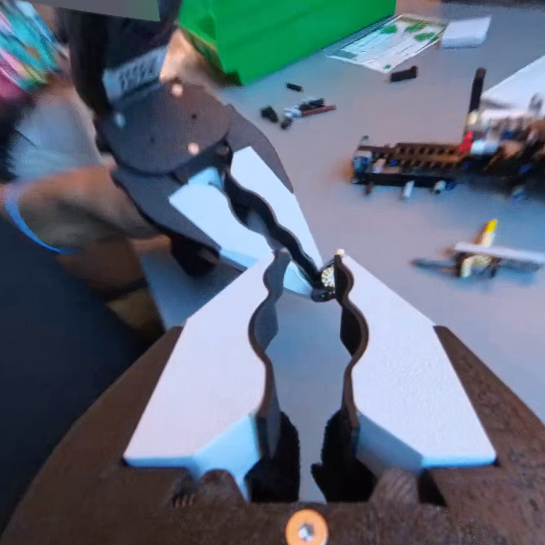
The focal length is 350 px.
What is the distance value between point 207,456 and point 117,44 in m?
0.177

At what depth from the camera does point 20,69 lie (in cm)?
87.1

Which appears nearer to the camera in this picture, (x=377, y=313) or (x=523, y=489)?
(x=523, y=489)

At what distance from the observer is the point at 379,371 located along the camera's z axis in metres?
0.077

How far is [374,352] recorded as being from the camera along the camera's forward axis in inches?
3.24

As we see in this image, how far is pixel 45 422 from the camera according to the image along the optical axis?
6.98 inches

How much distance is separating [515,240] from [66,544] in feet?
0.891

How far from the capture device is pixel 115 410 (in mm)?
75

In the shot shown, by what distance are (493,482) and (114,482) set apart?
65 millimetres

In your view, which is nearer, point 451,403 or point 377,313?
point 451,403

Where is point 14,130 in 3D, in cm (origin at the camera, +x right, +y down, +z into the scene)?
(-57.9, -31.8, 90.0)

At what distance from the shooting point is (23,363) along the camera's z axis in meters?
0.188

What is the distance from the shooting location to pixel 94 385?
21.9 centimetres

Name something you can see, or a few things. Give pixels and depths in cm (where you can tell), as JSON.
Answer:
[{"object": "half-built truck", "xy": [526, 157], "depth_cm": 22.7}, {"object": "sub-build", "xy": [481, 258], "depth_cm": 21.1}, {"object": "bracket assembly", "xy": [326, 278]}]

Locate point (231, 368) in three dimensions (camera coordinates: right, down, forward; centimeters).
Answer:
(-0.9, 2.3, 8.2)

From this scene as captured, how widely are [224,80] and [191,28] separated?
0.097 metres

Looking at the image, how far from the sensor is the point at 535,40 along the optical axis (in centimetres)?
37.9
